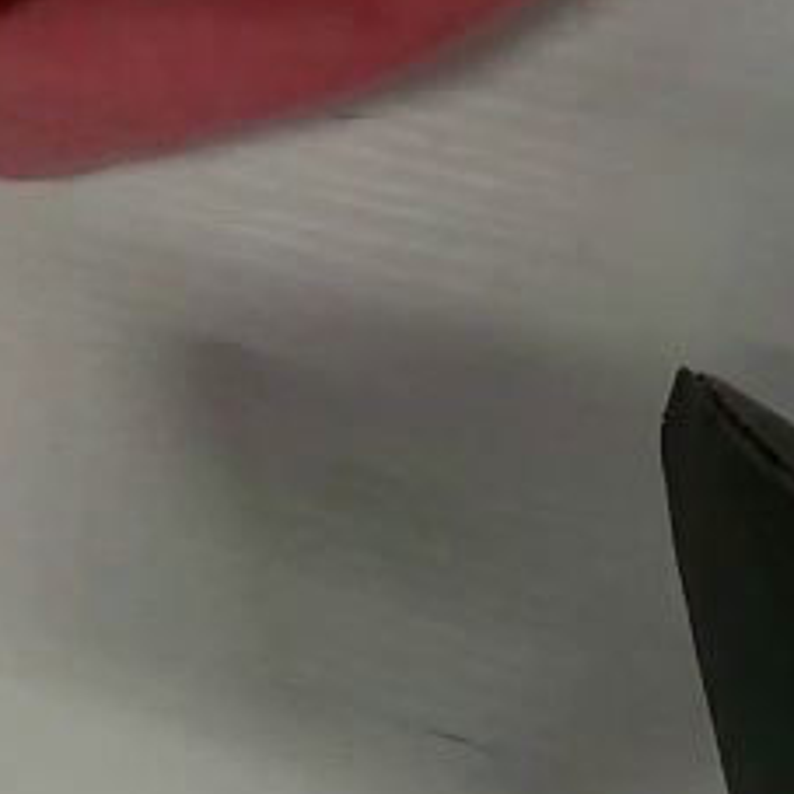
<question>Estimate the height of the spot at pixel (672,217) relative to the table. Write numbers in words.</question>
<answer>Zero centimetres</answer>
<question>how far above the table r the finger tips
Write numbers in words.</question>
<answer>Four centimetres</answer>
